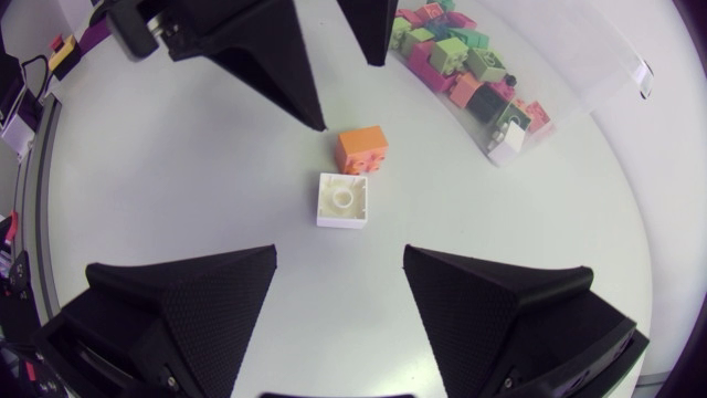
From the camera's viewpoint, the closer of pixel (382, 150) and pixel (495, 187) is pixel (382, 150).
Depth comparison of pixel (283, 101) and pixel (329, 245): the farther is pixel (329, 245).
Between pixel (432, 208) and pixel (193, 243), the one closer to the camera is pixel (193, 243).
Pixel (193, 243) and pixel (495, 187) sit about 26.1 centimeters from each other.
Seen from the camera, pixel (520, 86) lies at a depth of 14.5 centimeters.
